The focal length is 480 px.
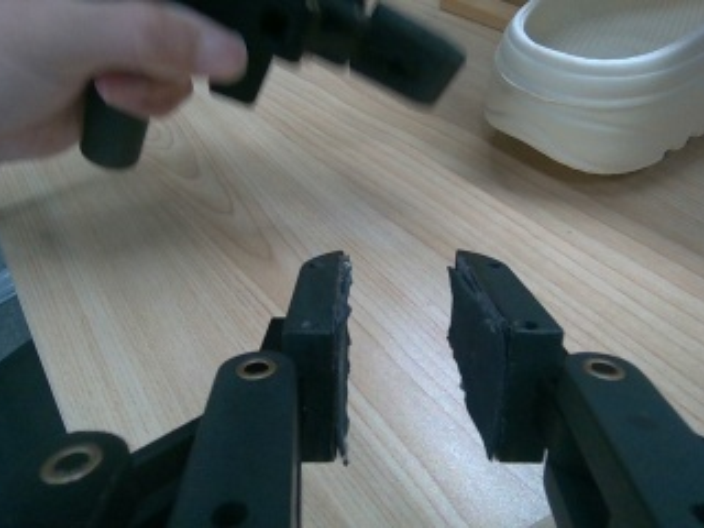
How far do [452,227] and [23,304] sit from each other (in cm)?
19.8

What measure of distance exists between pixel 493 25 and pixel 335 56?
0.217 metres

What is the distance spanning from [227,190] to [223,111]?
0.078m

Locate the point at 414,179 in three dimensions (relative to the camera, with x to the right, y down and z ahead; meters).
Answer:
(0.032, -0.043, 0.240)

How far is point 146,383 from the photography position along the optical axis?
0.603ft

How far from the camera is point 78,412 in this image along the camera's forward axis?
180 millimetres

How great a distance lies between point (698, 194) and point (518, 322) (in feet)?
0.630

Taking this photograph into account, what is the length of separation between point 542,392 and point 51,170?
303mm

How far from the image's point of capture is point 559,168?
9.17 inches

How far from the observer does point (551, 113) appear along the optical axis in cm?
20.4

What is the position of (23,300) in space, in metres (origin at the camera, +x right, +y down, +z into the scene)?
(-0.150, 0.017, 0.220)

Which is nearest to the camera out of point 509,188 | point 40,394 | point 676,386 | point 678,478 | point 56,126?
point 678,478

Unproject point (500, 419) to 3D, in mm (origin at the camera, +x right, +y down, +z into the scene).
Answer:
(25, 26, 79)

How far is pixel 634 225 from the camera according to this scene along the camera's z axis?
204 millimetres

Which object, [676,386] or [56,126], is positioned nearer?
[676,386]

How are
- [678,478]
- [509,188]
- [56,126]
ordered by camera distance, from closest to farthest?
[678,478] → [56,126] → [509,188]

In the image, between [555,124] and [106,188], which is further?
[106,188]

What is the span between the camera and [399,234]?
217 millimetres

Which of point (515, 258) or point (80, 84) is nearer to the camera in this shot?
point (80, 84)

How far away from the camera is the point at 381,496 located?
0.148 m

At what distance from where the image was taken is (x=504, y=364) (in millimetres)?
75

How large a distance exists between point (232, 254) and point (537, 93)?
0.152 meters

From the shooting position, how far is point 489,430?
82 millimetres
